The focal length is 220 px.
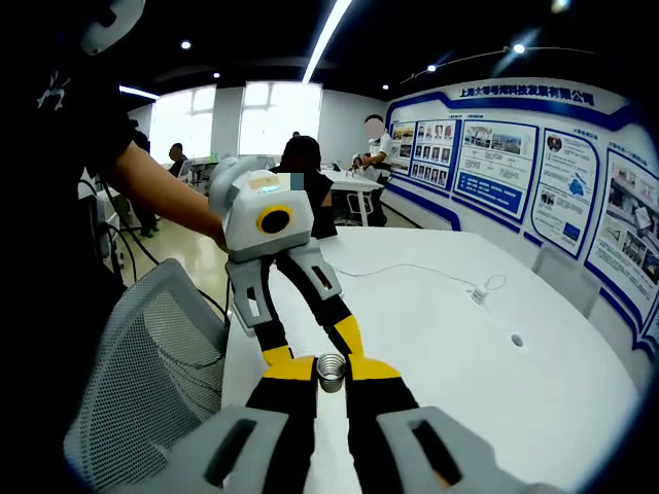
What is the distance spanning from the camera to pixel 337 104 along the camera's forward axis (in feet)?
12.59

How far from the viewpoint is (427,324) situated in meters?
0.40

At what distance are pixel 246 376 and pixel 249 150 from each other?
4660 mm

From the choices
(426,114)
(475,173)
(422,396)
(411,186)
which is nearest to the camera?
(422,396)

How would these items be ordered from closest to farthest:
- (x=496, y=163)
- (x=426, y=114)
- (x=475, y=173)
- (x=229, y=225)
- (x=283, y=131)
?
(x=229, y=225)
(x=496, y=163)
(x=475, y=173)
(x=426, y=114)
(x=283, y=131)

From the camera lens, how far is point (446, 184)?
2689 mm

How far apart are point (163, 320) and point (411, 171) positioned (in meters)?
4.01

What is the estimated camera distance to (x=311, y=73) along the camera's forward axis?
289.4 cm

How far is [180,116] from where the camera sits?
10.046 ft

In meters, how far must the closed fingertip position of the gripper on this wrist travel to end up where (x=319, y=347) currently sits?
0.23

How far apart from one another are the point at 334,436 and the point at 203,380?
0.21 metres

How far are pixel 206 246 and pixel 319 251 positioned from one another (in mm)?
2473

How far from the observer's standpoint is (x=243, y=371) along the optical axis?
0.27 m

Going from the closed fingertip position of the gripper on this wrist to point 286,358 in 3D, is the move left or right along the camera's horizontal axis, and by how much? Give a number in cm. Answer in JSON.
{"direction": "left", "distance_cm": 3.9}

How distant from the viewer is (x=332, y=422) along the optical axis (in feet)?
0.72

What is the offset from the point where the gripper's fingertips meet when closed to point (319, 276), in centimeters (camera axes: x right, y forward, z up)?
(-1.6, 6.7, 4.3)

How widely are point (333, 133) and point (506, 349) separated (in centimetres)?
472.9

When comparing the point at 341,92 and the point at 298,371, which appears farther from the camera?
the point at 341,92

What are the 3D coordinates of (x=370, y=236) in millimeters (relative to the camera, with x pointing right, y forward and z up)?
(139, 808, 71)

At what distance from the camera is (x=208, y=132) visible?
11.354ft

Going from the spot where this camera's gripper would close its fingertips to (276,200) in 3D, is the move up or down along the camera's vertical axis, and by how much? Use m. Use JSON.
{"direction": "up", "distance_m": 0.100}

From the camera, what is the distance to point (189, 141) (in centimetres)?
340.1

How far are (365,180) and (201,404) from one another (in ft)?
8.25

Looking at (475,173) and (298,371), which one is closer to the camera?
(298,371)

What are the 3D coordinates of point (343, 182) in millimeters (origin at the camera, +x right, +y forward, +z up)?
(103, 2137, 743)

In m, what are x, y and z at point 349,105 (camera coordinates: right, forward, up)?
(0.352, 3.890, 3.247)

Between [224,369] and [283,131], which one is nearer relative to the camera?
[224,369]
